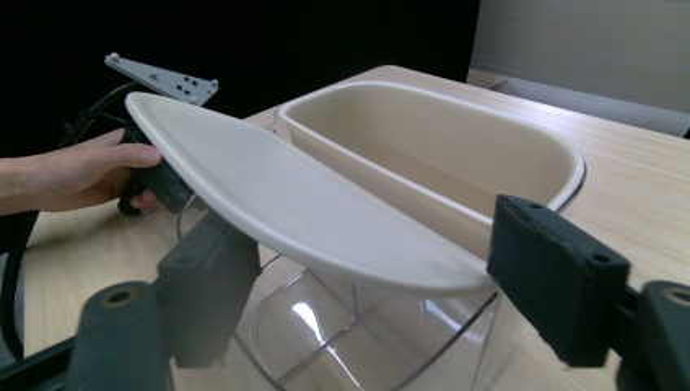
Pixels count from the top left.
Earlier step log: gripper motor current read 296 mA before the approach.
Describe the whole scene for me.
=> A beige open tub and a clear plastic container sit on a light wood table, with a cream oval panel tilted up in front of the tub. A person's hand comes in from the left holding a dark device, near a grey bracket with holes. Dark gripper jaws frame the view at the bottom left and right, and the background is mostly black with a grey area at the upper right.
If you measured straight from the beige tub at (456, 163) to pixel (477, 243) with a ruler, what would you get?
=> The distance is about 0.095 meters.
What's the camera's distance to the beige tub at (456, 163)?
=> The depth is 0.212 meters.
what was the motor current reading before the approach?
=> 296 mA
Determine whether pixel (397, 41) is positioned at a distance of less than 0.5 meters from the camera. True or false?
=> False
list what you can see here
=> A cream oval lid-like panel, a beige tub, a clear plastic container, a wooden table, a person's hand on a dark device with a grey perforated bracket, and dark gripper jaws.
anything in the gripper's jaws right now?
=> The jaws are open on either side of a cream oval panel, and I can't tell if either one is touching it.
